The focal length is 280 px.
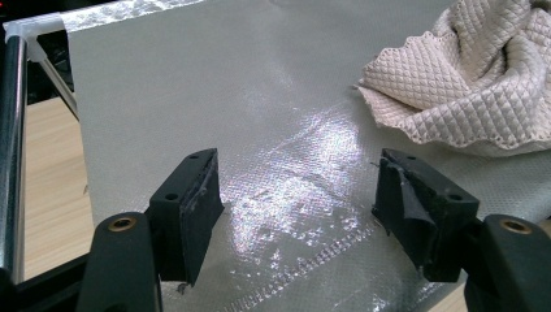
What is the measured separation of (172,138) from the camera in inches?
5.34

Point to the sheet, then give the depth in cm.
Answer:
(195, 85), 16.5 cm

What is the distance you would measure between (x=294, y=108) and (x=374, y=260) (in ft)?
0.296

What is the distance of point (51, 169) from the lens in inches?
14.00

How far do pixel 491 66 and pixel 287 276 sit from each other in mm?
139

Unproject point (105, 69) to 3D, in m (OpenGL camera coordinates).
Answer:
(-0.104, 0.053, -0.172)

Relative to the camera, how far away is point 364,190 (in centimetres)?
10.8

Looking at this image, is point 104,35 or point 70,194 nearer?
point 104,35

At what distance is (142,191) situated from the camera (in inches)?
3.96

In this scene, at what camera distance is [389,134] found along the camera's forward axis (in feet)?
0.437

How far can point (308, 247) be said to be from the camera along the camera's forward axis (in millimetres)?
108

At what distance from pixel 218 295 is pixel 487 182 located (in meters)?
0.106

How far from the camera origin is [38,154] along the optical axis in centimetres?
37.4

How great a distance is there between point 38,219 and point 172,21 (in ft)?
0.886

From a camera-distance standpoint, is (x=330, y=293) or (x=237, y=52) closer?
(x=330, y=293)

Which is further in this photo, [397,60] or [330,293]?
[397,60]

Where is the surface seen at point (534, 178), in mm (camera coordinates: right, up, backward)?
(98, -8, -105)

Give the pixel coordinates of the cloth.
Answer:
(474, 85)

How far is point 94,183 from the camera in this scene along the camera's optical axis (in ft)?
0.394
